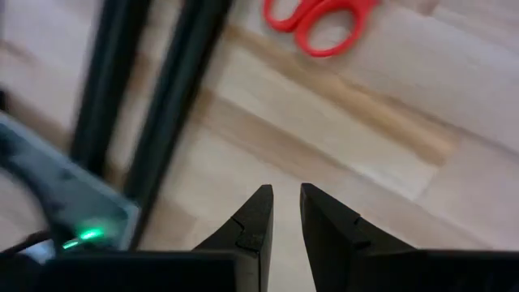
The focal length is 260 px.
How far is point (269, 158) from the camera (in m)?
0.172
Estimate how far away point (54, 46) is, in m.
0.204
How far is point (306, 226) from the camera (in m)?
0.092
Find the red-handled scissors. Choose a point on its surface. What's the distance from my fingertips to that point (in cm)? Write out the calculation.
Where the fingertips would meet: pixel (286, 194), depth ≈ 11.0 cm
Red-handled scissors: pixel (302, 27), depth ≈ 14.5 cm
Forward = object depth − fingertip depth = 14.5 − 11.0 = 3.5 cm
Right of the fingertips ≈ 1.2 cm
Down from the fingertips ≈ -8.6 cm
Straight-line distance = √(forward² + right² + down²) = √(3.5² + 1.2² + (-8.6)²) = 9.4 cm
